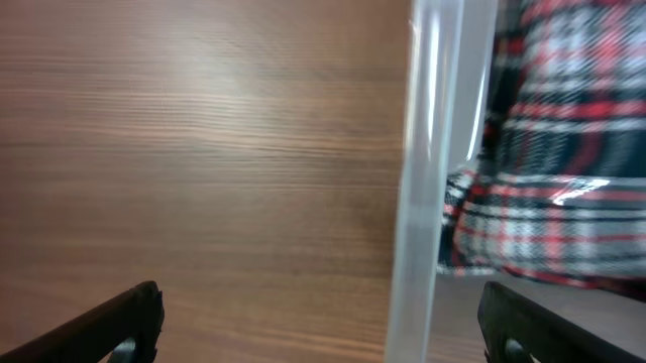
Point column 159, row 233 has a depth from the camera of 252 millimetres.
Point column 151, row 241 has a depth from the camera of 254 millimetres.
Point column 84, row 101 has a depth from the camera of 245 millimetres.
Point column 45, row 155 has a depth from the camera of 256 millimetres.
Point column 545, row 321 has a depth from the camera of 69 millimetres.
